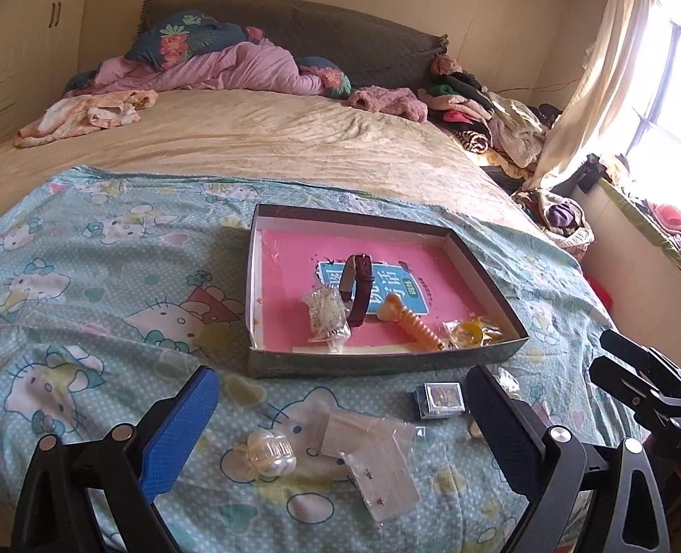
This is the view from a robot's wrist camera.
Q: Let me know the depth of the spot at 457,399.
[1] 0.25 meters [2] 1.05 meters [3] 0.65 meters [4] 0.41 meters
A: 1
Q: What's the depth of the spot at 265,42 in this frame?
[1] 0.45 meters [2] 1.41 meters [3] 0.97 meters [4] 0.66 meters
A: 2
Q: Which is more close to camera, the spot at 432,289 or the spot at 549,206?
[1] the spot at 432,289 [2] the spot at 549,206
A: 1
